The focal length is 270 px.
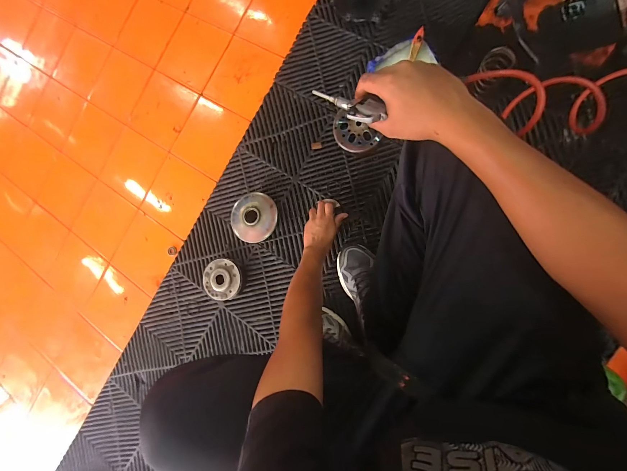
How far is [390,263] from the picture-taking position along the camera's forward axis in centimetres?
46.4

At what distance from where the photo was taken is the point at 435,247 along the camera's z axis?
34.5 centimetres

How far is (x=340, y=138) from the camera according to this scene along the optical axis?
0.660 m

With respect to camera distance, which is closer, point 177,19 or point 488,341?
point 488,341

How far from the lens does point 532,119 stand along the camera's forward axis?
0.341 m

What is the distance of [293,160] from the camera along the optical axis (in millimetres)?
726

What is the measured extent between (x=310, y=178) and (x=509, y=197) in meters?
0.501

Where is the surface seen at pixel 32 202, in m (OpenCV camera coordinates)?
(-0.935, -0.108, 0.885)

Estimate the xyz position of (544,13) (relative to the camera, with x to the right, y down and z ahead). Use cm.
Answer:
(51.1, -49.1, 58.7)

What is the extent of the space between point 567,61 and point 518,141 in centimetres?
55.9

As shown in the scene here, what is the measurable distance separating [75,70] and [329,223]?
102.8 cm

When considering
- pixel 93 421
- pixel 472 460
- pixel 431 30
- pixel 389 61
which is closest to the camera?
pixel 472 460

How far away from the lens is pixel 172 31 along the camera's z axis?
2.663 ft

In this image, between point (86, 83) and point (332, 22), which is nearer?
point (332, 22)

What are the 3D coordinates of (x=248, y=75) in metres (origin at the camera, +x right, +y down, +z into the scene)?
(-0.187, -0.461, 0.763)

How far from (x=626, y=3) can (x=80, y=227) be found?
1.532 meters

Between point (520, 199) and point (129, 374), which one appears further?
point (129, 374)

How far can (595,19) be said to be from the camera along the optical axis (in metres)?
0.567

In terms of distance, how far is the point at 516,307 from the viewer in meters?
0.303

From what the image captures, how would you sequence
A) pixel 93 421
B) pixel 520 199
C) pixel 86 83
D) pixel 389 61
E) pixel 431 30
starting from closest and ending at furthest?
pixel 520 199
pixel 389 61
pixel 431 30
pixel 93 421
pixel 86 83

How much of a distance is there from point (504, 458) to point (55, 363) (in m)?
1.224

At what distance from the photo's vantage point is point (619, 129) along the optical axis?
1.734 ft

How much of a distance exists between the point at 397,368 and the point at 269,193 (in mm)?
534
